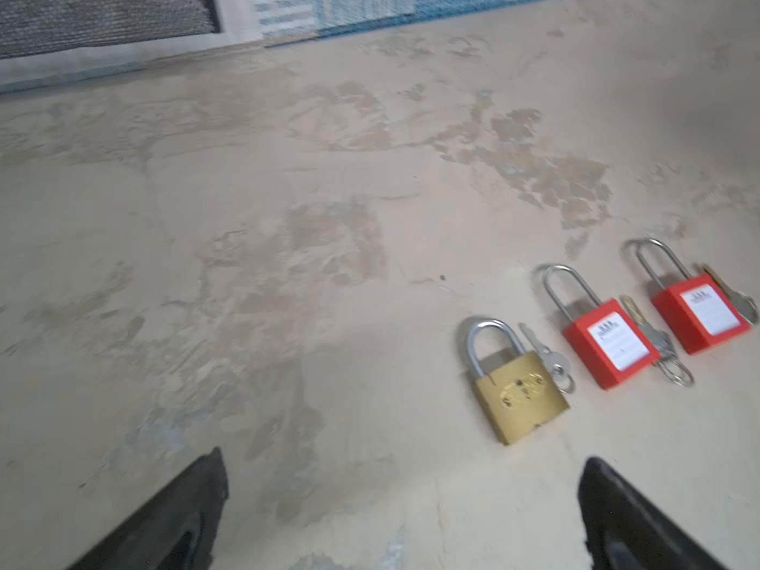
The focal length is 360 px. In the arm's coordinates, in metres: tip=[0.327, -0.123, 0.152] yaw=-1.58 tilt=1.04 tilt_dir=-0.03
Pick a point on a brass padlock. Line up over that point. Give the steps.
Brass padlock: at (518, 397)
Where the gripper would land: (388, 505)
Offset right in the image ~ 0.080 m
Offset up in the image ~ 0.053 m
Image right, in the arm's axes = (cos(yaw), sin(yaw)) = (cos(-1.58), sin(-1.58)) = (-0.009, -1.000)
Image up, in the arm's axes = (-sin(yaw), cos(yaw)) = (1.000, -0.009)
Move = offset right * image right + offset up * image up = 0.080 * (-0.009, -1.000) + 0.053 * (1.000, -0.009) = (0.052, -0.080) m
New position = tip + move = (0.327, -0.123) + (0.052, -0.080) = (0.379, -0.203) m
Length of the move = sqrt(0.052**2 + (-0.080)**2) = 0.095 m
Lined up to begin with (within 0.02 m)? 0.095 >= 0.02, so no
